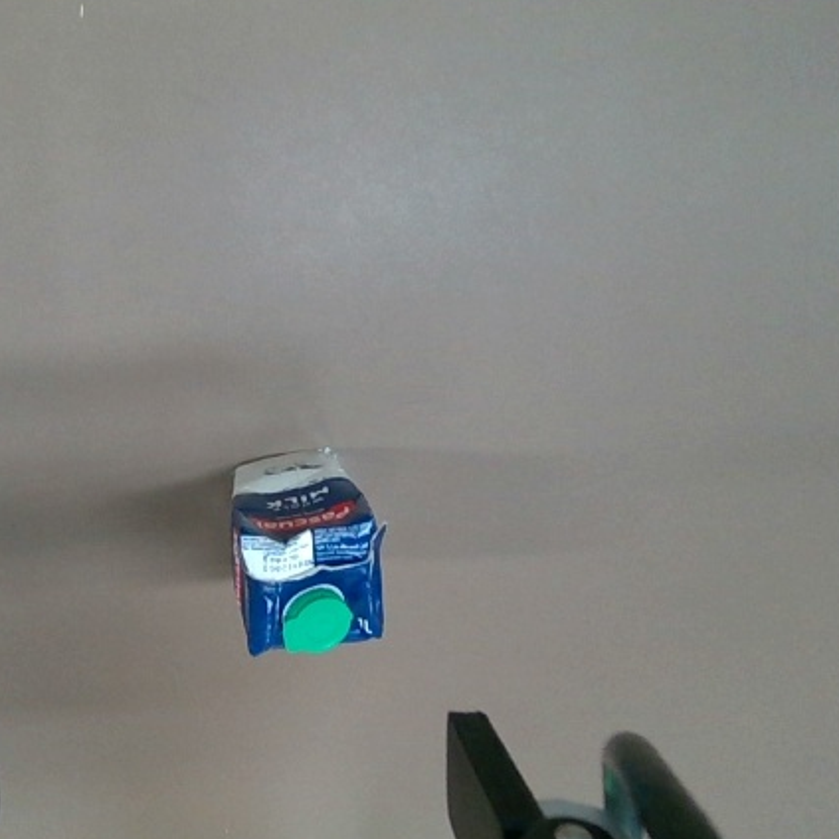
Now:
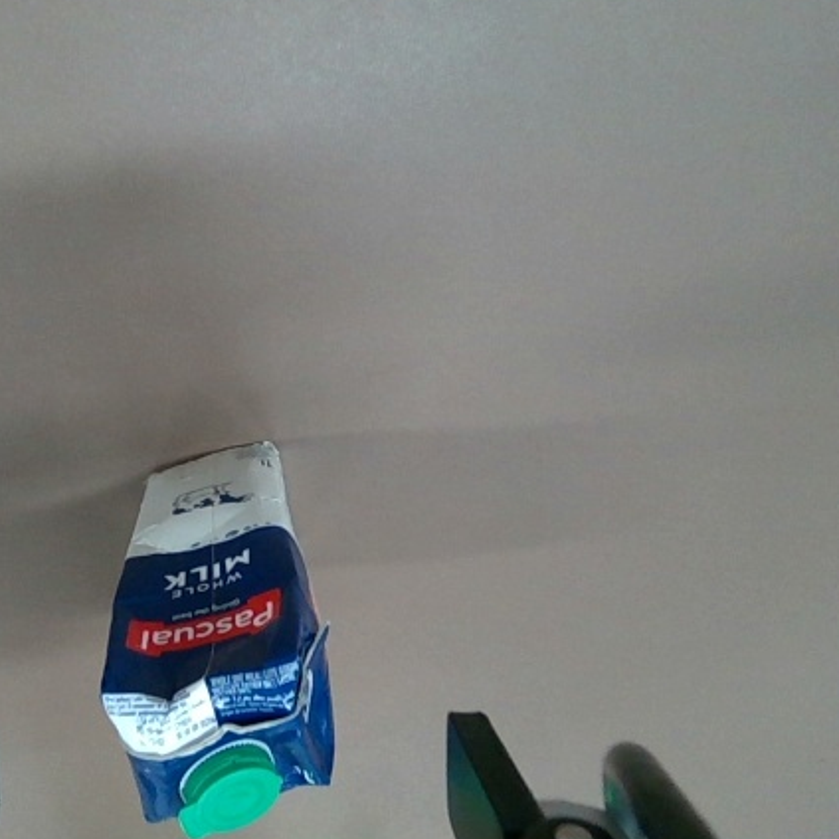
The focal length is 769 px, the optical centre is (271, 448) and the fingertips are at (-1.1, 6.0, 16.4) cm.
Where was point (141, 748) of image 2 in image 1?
[263, 574]
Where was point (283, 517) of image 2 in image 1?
[348, 477]
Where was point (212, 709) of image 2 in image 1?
[312, 553]
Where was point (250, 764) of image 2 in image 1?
[333, 597]
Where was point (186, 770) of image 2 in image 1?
[290, 599]
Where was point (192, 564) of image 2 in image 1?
[285, 496]
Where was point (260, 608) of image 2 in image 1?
[339, 510]
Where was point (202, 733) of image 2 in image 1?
[305, 569]
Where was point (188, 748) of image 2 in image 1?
[295, 576]
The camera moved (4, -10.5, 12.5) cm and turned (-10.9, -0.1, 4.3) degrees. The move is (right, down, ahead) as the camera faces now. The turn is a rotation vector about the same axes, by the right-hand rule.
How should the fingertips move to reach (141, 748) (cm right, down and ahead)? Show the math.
Same point in image 1: (263, 574)
Lens distortion: small
Corrected for the turn = (263, 574) rotated by (10.9, 0.1, -4.3) degrees = (268, 427)
Parallax in y = 427 - 748 = -321 px
Pixels from centre = 427 - 448 = -21 px
Depth = (focal length · move down - pixels from centre · move ahead) / parallax = (769 · (-10.5) - (-21) · 12.5) / (-321) = (-8074.5 - (-262.5)) / (-321) = -7812 / (-321) = 24.3 cm
Right of the camera = (x - centre x) · depth / focal length = (141 - 271) · 24.3 / 769 = -4.1 cm
Down from the camera = (y - centre y) · depth / focal length = (748 - 448) · 24.3 / 769 = 9.5 cm
Offset = (right, down, depth) - fingertips = (-4.1, 9.5, 24.3) - (-1.1, 6.0, 16.4) = (-3.0, 3.5, 7.9) cm
Between the fingers? no
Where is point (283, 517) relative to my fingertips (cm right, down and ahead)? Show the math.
Same point in image 1: (348, 477)
Lens distortion: small
Corrected for the turn = (348, 477) rotated by (10.9, 0.1, -4.3) degrees = (347, 324)
Parallax in y = 324 - 517 = -193 px
Pixels from centre = 324 - 448 = -124 px
Depth = (focal length · move down - pixels from centre · move ahead) / parallax = (769 · (-10.5) - (-124) · 12.5) / (-193) = (-8074.5 - (-1550)) / (-193) = -6524.5 / (-193) = 33.8 cm
Right of the camera = (x - centre x) · depth / focal length = (283 - 271) · 33.8 / 769 = 0.5 cm
Down from the camera = (y - centre y) · depth / focal length = (517 - 448) · 33.8 / 769 = 3.0 cm
Offset = (right, down, depth) - fingertips = (0.5, 3.0, 33.8) - (-1.1, 6.0, 16.4) = (1.6, -3.0, 17.4) cm
Between the fingers? no
